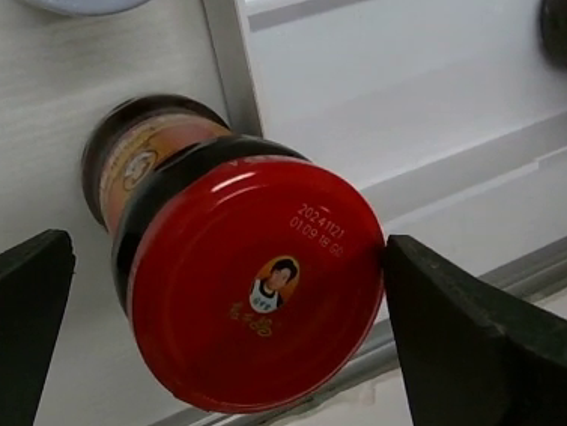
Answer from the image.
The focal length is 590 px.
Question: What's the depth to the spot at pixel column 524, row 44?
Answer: Its depth is about 315 mm.

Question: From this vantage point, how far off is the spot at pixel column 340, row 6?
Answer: Its depth is about 264 mm.

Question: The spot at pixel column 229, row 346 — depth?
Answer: The spot at pixel column 229, row 346 sits about 142 mm away.

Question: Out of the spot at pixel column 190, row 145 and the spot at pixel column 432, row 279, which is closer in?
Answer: The spot at pixel column 432, row 279.

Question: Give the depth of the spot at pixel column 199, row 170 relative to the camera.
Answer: It's about 138 mm away.

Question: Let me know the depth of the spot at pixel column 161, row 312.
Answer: Depth: 132 mm.

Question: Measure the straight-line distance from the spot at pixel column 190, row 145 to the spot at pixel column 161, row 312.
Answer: About 49 mm apart.

